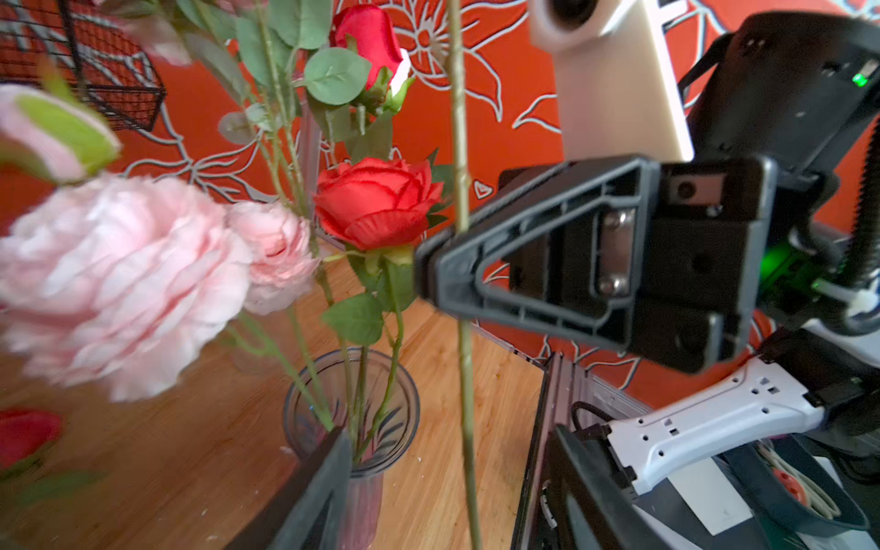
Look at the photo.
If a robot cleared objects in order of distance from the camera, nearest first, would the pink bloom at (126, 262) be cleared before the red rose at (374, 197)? yes
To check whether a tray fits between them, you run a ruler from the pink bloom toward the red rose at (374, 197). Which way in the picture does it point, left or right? right
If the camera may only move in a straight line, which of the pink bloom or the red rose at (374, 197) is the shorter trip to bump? the pink bloom
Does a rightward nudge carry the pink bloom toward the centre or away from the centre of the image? toward the centre
